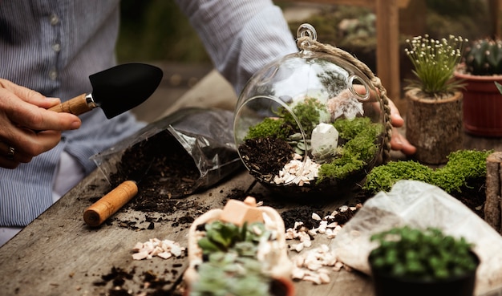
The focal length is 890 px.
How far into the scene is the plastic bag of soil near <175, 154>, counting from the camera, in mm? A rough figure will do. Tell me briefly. It's roughly 1215 millimeters from the lens.
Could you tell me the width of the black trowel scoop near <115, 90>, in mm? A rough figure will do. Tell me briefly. Best guess: 55 millimeters.
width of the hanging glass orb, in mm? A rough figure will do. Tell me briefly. About 180 millimeters.
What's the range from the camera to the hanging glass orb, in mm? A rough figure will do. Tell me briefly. It's about 1051 millimeters away.
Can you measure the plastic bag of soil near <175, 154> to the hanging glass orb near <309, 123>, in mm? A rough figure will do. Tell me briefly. The distance is about 241 millimeters.
